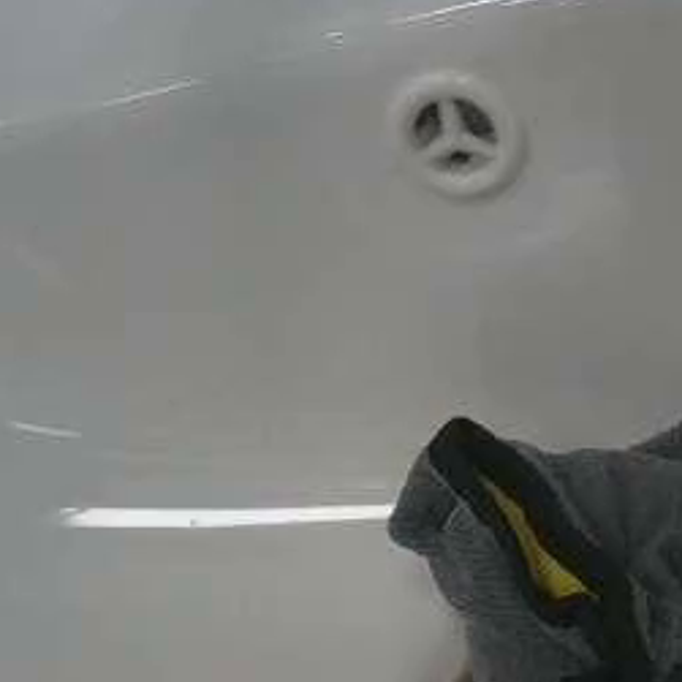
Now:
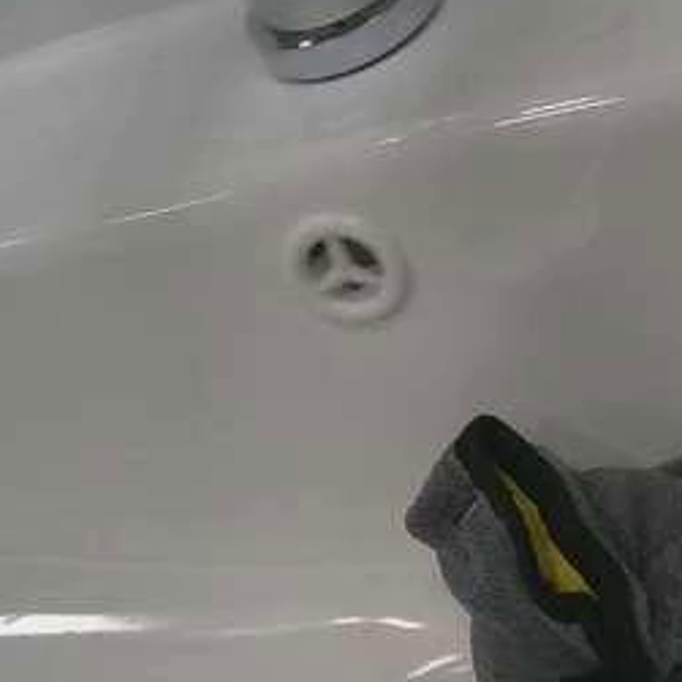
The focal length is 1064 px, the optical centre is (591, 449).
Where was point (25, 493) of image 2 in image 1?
[88, 380]
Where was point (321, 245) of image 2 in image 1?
[433, 107]
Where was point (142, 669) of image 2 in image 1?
[208, 568]
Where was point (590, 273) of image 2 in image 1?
out of view
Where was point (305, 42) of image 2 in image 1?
out of view
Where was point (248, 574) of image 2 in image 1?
[322, 470]
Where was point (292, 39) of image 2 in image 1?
out of view
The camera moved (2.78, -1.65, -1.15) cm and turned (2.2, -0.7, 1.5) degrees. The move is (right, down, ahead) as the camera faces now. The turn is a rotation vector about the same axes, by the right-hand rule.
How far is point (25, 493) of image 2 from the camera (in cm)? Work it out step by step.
In image 1: (88, 380)
Lens distortion: small
Corrected for the turn = (88, 380) rotated by (-2.2, 0.7, -1.5) degrees = (103, 434)
Parallax in x = 103 - 25 = 78 px
Pixels from centre = 103 - 591 = -488 px
Depth = (focal length * move right - pixels from centre * move ahead) / parallax = (1064 * 2.78 - (-488) * (-1.15)) / 78 = (2957.92 - 561.2) / 78 = 2396.72 / 78 = 30.7 cm
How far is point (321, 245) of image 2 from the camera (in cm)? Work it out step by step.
In image 1: (433, 107)
Lens distortion: small
Corrected for the turn = (433, 107) rotated by (-2.2, 0.7, -1.5) degrees = (440, 156)
Parallax in x = 440 - 321 = 119 px
Pixels from centre = 440 - 591 = -151 px
Depth = (focal length * move right - pixels from centre * move ahead) / parallax = (1064 * 2.78 - (-151) * (-1.15)) / 119 = (2957.92 - 173.65) / 119 = 2784.27 / 119 = 23.4 cm
